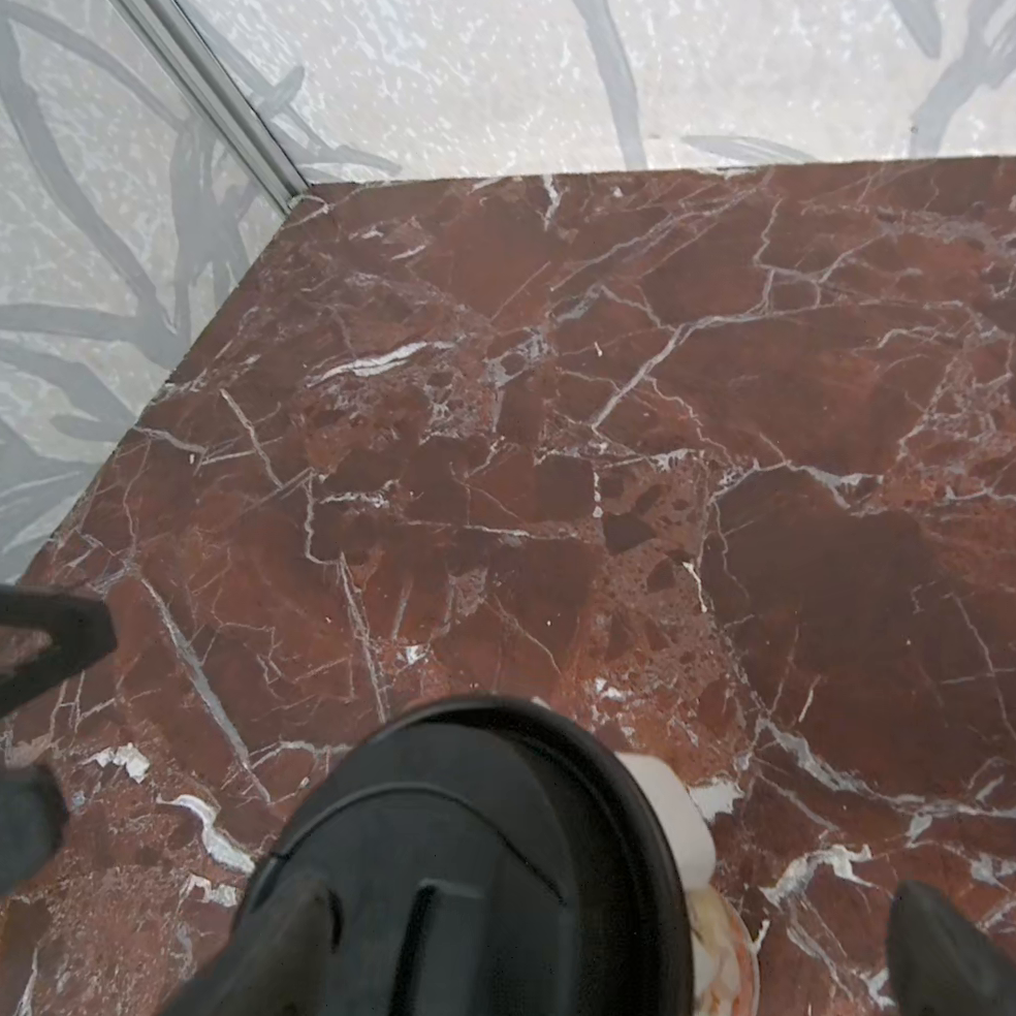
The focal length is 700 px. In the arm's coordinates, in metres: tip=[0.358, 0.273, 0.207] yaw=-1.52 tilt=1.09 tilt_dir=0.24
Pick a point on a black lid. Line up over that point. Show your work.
Black lid: pixel (511, 970)
Going straight down, the gripper lands at: (665, 932)
Error right in the picture ≈ -0.021 m
Error up in the picture ≈ -0.006 m
Picture right, in the arm's axes = (cos(yaw), sin(yaw)) = (cos(-1.52), sin(-1.52)) = (0.051, -0.999)
Picture up, in the arm's axes = (-sin(yaw), cos(yaw)) = (0.999, 0.051)
Move = error right × picture right + error up × picture up = -0.021 × (0.051, -0.999) + (-0.006) × (0.999, 0.051) = (-0.007, 0.021) m
Goal = tip + move = (0.358, 0.273) + (-0.007, 0.021) = (0.351, 0.294) m
Distance to move = √((-0.007)² + 0.021²) = 0.022 m
Lined up before the move (within 0.02 m)? 0.022 ≥ 0.02, so no
